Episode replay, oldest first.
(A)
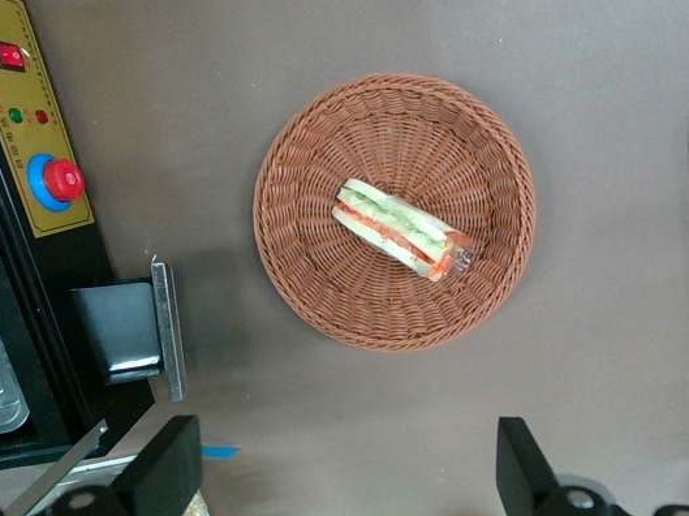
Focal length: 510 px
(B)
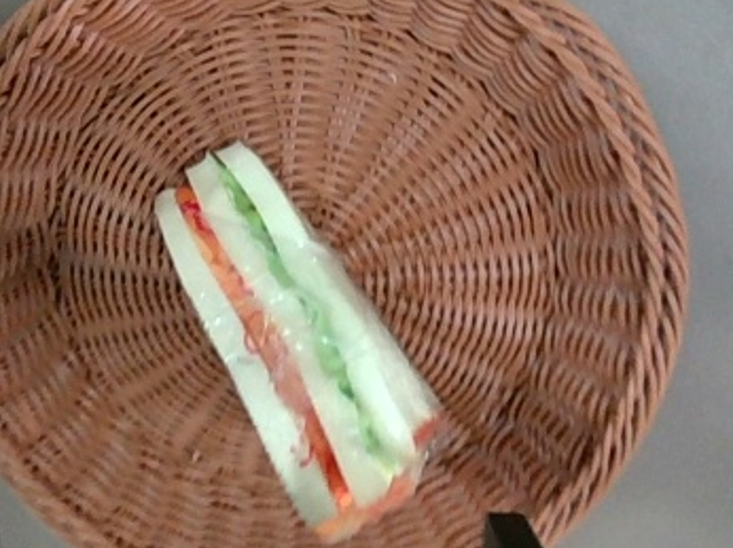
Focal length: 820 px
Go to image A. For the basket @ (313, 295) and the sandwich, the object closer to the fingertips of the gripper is the sandwich.
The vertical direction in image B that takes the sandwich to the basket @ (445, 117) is up.
